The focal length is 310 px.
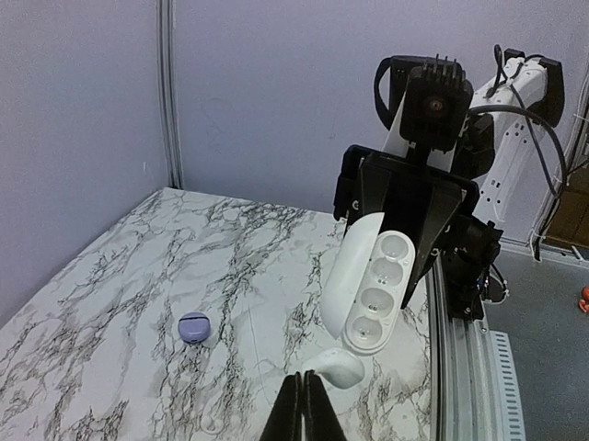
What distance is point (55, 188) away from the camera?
0.482 meters

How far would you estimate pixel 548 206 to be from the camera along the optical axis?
1.956ft

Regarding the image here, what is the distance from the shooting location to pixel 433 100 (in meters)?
0.144

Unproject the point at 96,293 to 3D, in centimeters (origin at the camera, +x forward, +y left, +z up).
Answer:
(47.0, 36.8, -12.0)

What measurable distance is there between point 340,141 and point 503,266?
1.568 feet

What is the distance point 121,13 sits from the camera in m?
0.508

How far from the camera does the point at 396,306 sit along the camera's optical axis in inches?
5.52

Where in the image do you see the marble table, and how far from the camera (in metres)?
[111, 303], 0.458 metres

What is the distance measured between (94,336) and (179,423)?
209mm

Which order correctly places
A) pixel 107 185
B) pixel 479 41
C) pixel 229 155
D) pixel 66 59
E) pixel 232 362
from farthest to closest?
pixel 229 155
pixel 107 185
pixel 479 41
pixel 66 59
pixel 232 362

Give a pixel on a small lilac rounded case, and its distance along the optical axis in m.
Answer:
(193,327), 0.415 m

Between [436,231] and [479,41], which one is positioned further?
[479,41]

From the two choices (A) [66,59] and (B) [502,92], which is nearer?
(B) [502,92]

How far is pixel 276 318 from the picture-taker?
0.466m

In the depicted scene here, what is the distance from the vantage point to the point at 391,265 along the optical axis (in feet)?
0.502

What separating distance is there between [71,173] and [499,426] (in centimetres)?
86.0

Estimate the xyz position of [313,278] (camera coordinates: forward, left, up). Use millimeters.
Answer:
(547, -23, -92)

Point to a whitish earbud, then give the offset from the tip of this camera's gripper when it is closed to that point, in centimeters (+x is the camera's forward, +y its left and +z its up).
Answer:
(340, 368), offset (0.4, -1.2, 0.5)

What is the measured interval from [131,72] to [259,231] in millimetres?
499

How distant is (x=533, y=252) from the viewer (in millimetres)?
642
